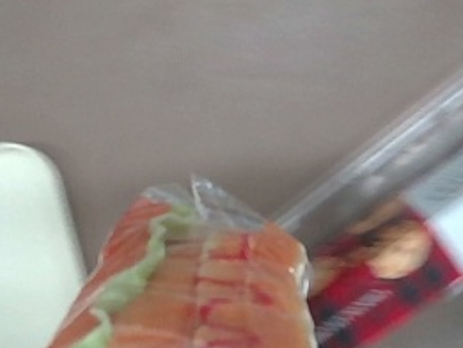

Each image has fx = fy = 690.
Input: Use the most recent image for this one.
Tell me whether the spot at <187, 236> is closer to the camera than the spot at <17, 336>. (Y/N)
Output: Y
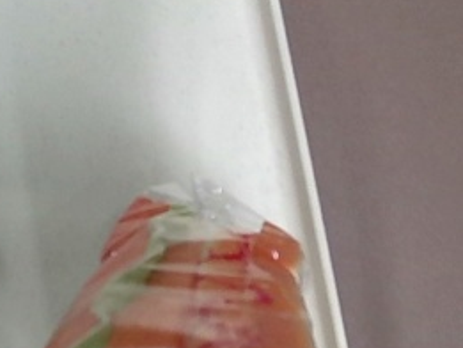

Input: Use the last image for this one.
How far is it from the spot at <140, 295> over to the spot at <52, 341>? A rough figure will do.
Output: 16 mm
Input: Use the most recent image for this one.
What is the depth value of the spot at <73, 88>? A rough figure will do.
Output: 229 mm
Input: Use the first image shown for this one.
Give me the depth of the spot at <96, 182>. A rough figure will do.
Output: 497 mm
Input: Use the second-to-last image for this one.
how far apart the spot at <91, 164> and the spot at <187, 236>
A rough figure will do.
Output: 381 mm
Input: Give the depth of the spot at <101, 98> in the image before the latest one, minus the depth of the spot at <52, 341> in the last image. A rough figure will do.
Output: 383 mm
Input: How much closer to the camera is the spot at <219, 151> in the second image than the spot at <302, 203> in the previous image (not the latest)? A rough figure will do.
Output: 257 mm
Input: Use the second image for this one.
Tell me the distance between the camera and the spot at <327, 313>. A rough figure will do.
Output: 230 mm
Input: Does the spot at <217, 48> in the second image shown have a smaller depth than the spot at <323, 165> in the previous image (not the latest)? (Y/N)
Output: Y
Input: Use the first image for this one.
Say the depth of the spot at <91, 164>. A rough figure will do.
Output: 495 mm
